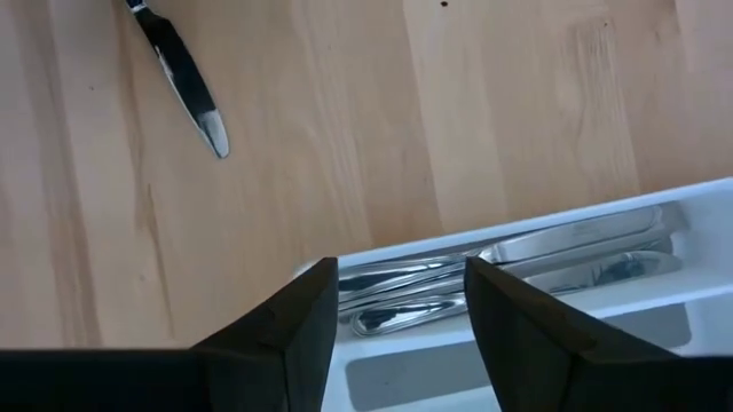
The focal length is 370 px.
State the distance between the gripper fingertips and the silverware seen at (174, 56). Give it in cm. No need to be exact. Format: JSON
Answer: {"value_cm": 23}
